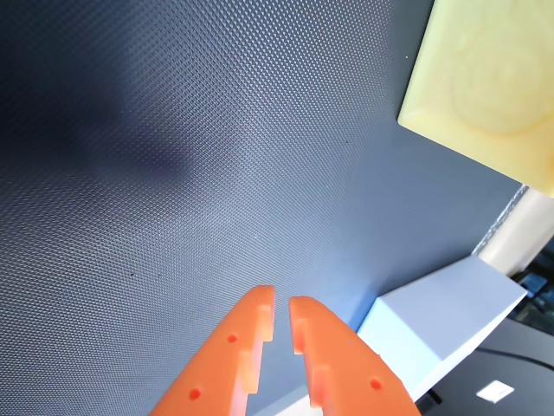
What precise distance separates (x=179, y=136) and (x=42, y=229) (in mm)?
71

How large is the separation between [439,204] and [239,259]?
230mm

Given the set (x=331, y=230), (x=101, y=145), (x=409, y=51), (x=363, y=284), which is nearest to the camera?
(x=101, y=145)

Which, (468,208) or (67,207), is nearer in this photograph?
(67,207)

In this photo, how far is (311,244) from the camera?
0.785 feet

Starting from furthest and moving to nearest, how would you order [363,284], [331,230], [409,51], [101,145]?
[363,284], [331,230], [409,51], [101,145]

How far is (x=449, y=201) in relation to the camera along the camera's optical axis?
32.6 cm

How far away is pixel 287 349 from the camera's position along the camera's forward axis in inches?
13.21

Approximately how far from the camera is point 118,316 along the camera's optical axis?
0.180 m

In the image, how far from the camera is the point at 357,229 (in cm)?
26.1

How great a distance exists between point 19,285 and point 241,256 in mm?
116

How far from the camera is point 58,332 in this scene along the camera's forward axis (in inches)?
6.49

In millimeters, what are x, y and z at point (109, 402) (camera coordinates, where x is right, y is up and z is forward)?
(-124, -142, 223)

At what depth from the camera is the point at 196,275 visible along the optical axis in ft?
0.634

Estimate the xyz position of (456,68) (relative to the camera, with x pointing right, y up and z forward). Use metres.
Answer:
(0.098, 0.077, 0.162)

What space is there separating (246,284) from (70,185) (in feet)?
0.446

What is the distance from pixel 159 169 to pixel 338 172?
4.62 inches

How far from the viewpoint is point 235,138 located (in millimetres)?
152

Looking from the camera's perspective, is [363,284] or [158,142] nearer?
[158,142]

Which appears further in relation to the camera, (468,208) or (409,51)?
(468,208)

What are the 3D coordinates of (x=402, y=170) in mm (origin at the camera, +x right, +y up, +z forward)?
(104, 34, 246)

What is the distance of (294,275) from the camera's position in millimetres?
253

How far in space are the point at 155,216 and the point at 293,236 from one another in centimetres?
10.1
